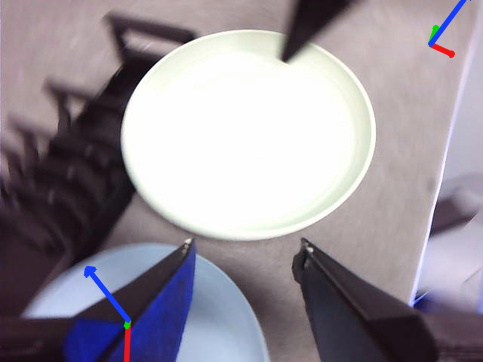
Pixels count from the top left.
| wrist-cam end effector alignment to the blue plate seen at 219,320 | Left by 2.2 centimeters and down by 12.6 centimeters |
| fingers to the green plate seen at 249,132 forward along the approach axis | 19.5 centimeters |
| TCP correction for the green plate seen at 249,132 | Right by 0.2 centimeters and up by 0.4 centimeters |
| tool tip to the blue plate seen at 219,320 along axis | 10.0 centimeters |
